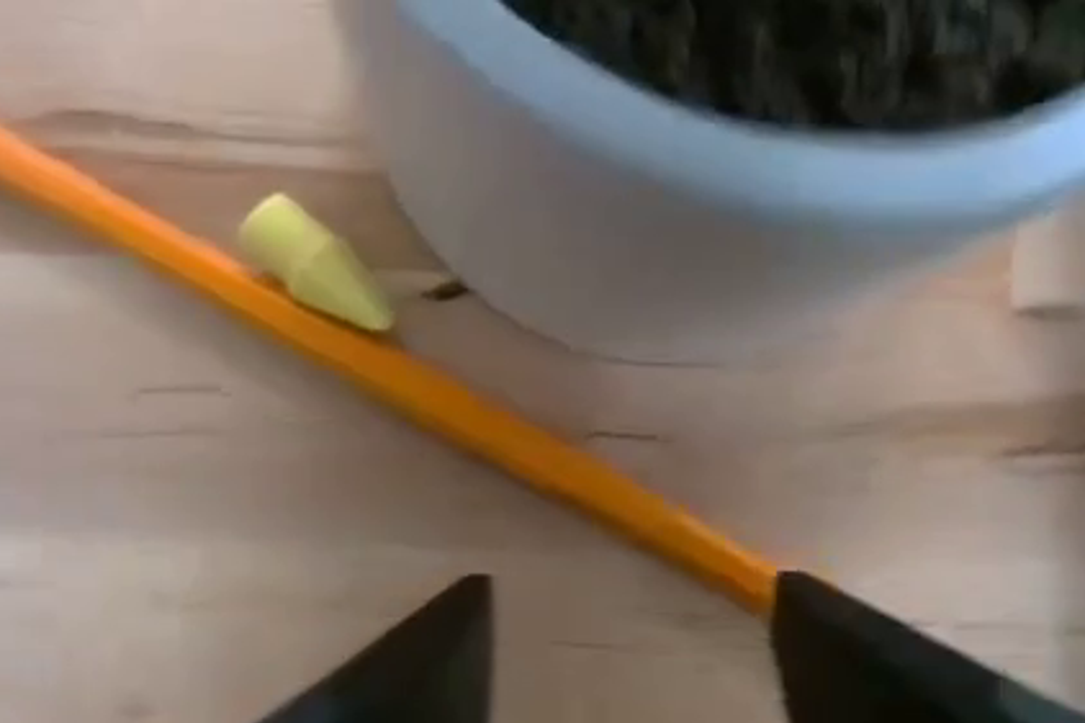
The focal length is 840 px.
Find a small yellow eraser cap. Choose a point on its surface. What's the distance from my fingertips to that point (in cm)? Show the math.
Where the fingertips would meet: pixel (647, 604), depth ≈ 10.9 cm
Small yellow eraser cap: pixel (317, 263), depth ≈ 12.4 cm
Ahead = object depth - fingertip depth = 12.4 - 10.9 = 1.5 cm
Right of the fingertips ≈ -4.8 cm
Down from the fingertips ≈ -4.8 cm
Total distance = sqrt(ahead^2 + right^2 + down^2) = sqrt(1.5^2 + (-4.8)^2 + (-4.8)^2) = 7.0 cm
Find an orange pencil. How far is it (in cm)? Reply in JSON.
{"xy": [320, 335], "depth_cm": 12.4}
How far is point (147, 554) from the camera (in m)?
0.124
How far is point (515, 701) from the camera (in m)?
0.127
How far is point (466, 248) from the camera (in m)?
0.105
